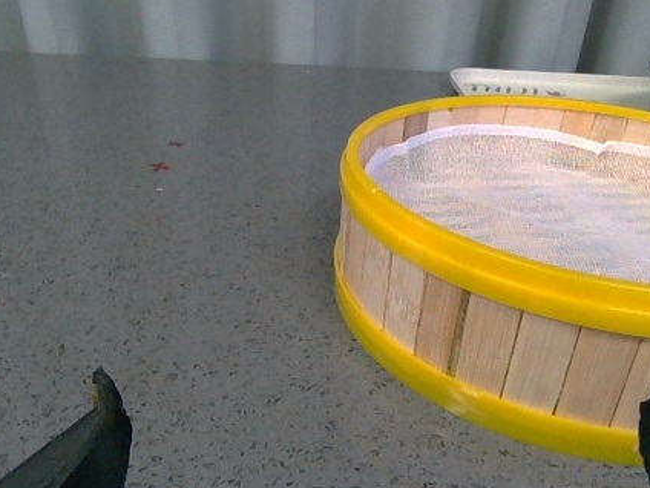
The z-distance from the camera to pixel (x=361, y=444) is 206 mm.
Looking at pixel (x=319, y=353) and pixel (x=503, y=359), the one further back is pixel (x=319, y=353).
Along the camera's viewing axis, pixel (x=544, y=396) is 200 mm out.
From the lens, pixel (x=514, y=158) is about 369 mm away.
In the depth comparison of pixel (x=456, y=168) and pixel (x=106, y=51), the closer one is pixel (x=456, y=168).
